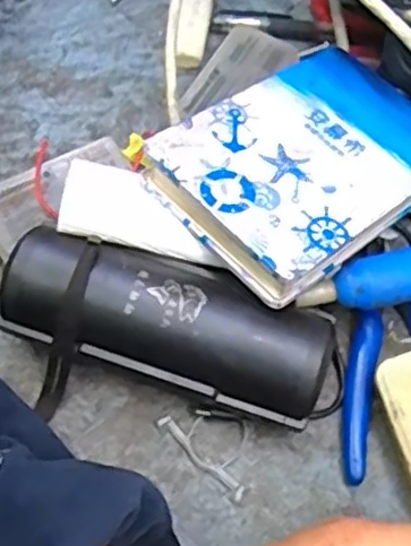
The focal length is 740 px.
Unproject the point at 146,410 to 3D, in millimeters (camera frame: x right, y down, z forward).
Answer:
(-29, 68, 360)

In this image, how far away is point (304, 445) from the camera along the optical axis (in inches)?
13.96

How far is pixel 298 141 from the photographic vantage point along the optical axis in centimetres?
35.5

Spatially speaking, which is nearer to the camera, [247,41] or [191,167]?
[191,167]

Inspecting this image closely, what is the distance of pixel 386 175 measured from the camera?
0.353 meters

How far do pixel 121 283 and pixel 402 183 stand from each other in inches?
5.57

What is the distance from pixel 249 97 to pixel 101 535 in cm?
22.5

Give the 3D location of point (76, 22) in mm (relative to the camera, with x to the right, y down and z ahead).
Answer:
(-79, -154, 455)

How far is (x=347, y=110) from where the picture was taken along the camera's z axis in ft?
1.240

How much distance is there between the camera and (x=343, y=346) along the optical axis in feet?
1.231

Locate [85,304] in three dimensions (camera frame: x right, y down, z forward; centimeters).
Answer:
(-5.3, 1.4, 32.7)

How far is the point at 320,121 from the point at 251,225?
8.3 centimetres

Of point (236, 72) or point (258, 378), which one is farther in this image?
point (236, 72)

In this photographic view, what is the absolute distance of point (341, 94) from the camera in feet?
1.257

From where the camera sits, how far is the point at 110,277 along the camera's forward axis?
329mm

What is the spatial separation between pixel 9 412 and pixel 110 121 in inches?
7.21

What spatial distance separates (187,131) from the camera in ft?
1.133

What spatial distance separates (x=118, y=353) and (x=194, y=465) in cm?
6.6

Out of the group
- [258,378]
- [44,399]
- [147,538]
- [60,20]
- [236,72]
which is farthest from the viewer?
[60,20]

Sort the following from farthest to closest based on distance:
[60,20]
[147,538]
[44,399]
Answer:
[60,20] → [44,399] → [147,538]

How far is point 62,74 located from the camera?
1.451ft

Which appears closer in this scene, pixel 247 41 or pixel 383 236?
pixel 383 236

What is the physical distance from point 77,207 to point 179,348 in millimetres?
82
